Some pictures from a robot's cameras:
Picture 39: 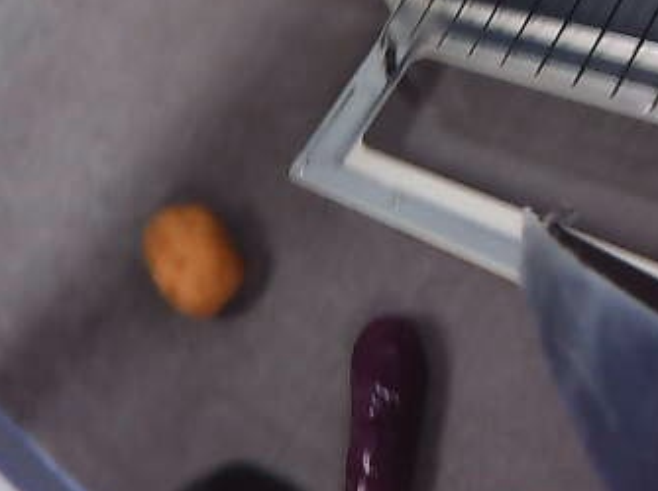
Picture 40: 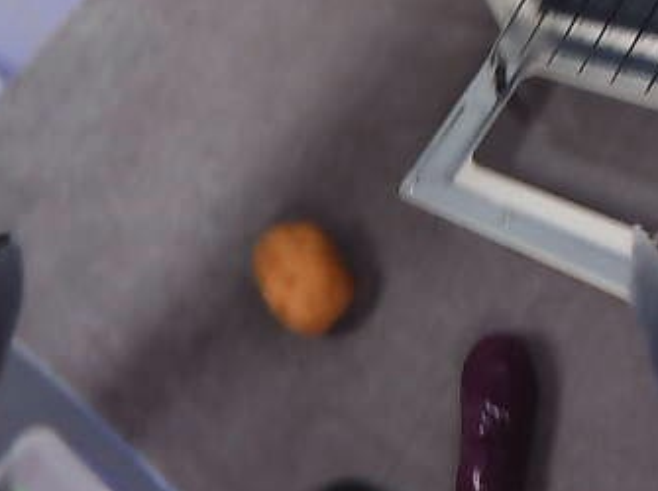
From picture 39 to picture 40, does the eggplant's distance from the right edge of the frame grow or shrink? shrink
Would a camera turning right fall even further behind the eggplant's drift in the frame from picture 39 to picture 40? no
